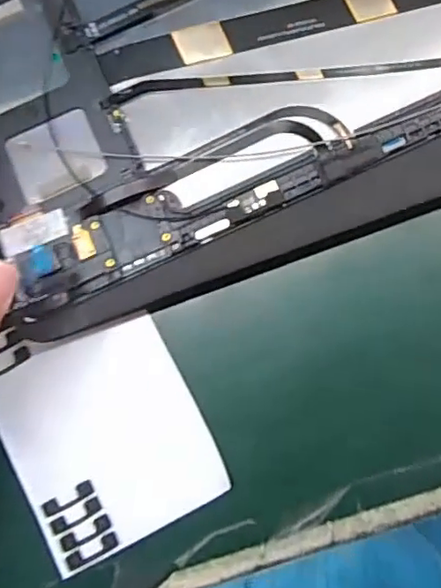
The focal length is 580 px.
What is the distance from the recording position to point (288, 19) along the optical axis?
0.668ft

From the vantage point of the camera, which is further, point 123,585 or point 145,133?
point 123,585

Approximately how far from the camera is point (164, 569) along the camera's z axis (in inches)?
9.00

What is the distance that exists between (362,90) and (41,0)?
5.02 inches

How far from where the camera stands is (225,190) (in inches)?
7.96

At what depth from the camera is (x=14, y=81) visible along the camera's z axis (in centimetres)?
21.6

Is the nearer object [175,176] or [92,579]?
[175,176]

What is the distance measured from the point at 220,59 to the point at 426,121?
0.078 m

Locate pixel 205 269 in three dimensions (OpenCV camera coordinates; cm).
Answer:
(-0.5, -1.0, 21.7)

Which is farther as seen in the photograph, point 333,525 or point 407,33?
point 333,525

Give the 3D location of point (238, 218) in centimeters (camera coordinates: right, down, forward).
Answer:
(0.7, -2.8, 20.3)

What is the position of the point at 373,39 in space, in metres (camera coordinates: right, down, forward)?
(0.056, -0.094, 0.200)

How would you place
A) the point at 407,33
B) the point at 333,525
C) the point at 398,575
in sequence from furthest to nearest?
the point at 398,575, the point at 333,525, the point at 407,33

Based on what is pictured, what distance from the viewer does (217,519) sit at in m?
0.226

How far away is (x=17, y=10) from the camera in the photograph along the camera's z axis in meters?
0.217

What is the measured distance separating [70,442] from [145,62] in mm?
148

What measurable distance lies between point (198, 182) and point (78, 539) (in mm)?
138

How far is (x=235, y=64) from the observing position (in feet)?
0.675

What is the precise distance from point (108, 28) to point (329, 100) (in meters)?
0.087

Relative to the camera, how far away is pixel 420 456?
217mm

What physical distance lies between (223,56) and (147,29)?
0.103 ft

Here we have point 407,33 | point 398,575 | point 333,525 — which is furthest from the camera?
point 398,575

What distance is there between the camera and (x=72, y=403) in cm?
24.3
